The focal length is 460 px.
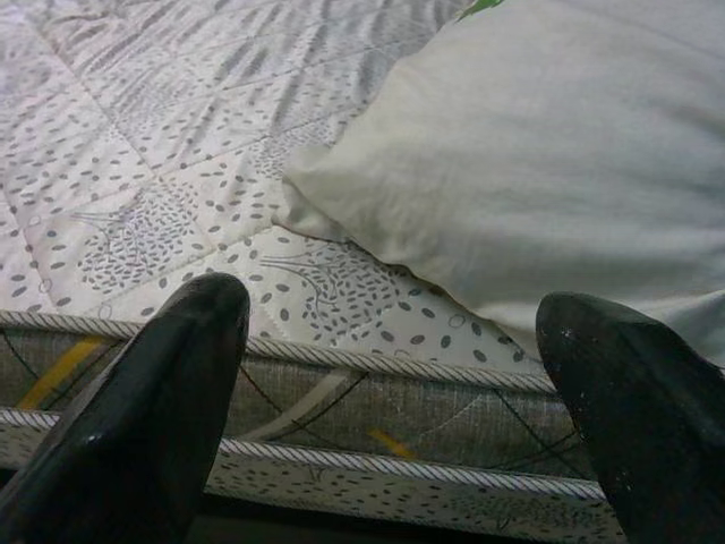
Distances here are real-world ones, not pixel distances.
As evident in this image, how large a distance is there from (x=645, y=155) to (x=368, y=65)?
39.8 centimetres

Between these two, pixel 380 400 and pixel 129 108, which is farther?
pixel 129 108

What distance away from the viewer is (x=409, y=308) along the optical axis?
288 millimetres

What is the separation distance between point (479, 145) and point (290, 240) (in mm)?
154

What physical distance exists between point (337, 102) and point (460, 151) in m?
0.268

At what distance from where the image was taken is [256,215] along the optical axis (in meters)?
0.342

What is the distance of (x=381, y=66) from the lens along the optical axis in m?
0.521

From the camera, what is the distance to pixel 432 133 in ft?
0.781

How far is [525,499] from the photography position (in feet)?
1.021

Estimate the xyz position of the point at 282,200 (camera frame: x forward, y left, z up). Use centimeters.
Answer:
(35.4, 6.4, 5.5)

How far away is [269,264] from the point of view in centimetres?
30.9

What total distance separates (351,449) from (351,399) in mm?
42

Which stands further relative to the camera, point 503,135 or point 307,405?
point 307,405

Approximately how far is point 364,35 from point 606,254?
0.492 m

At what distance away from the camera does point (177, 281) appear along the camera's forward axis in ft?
0.982

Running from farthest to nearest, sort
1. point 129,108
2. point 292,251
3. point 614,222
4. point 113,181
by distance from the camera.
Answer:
point 129,108, point 113,181, point 292,251, point 614,222

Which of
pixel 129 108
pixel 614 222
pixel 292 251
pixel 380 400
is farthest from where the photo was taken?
pixel 129 108

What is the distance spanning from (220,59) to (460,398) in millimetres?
461

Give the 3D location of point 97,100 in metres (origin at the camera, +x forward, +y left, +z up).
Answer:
(0.455, 0.265, 0.169)

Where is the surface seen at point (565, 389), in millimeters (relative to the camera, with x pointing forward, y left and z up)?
(90, -39, -23)

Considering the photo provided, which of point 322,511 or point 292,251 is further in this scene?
point 322,511

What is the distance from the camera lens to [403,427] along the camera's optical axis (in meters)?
0.271

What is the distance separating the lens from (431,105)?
244mm
